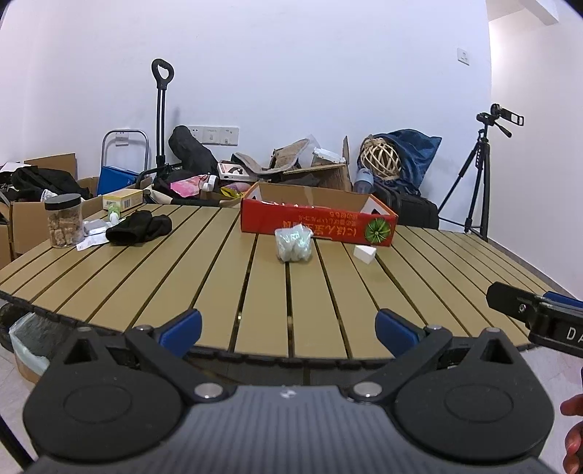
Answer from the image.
- the black cloth at (140, 228) z distance from camera: 46 cm
- sensor-to-slatted tan table at (182, 292) distance: 34 cm
- the point at (99, 77) camera range: 102 cm
- the open red cardboard box at (317, 221) depth value: 56 cm
- the point at (334, 70) farther than the small white block at (364, 253) by: 62 cm
